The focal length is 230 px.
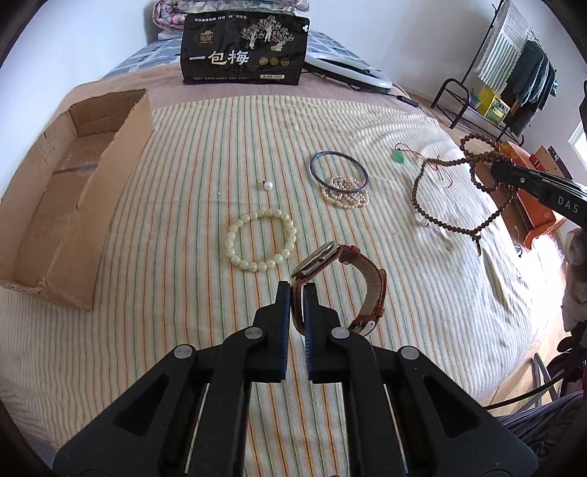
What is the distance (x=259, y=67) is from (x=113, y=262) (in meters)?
0.394

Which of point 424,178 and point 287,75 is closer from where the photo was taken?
point 424,178

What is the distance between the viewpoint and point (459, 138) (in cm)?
132.3

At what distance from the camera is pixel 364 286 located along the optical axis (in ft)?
0.615

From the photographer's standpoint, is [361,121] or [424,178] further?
[361,121]

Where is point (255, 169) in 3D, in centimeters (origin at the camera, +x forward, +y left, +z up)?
(23.3, 4.2, 6.7)

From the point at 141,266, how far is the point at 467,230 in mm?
391

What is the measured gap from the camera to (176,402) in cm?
4.0

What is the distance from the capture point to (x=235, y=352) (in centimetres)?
6.4

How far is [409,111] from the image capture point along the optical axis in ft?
1.437

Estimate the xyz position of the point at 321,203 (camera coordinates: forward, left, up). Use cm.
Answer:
(22.7, -2.7, 2.9)

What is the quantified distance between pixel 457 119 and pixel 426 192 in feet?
5.725

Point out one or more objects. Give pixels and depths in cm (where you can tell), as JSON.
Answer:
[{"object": "black snack bag", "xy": [244, 50], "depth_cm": 31.1}, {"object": "striped cloth", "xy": [183, 220], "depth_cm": 18.7}, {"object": "cream bead bracelet", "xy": [260, 239]}, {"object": "single pearl", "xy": [268, 186], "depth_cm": 22.0}, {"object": "pearl bracelet", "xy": [343, 196]}, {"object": "open cardboard box", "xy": [69, 191]}]

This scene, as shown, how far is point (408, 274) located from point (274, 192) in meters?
0.157

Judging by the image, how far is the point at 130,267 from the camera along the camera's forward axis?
15.5cm

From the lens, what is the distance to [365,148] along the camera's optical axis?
0.295m

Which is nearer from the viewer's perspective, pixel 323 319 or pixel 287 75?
pixel 323 319

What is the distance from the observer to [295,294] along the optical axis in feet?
0.370
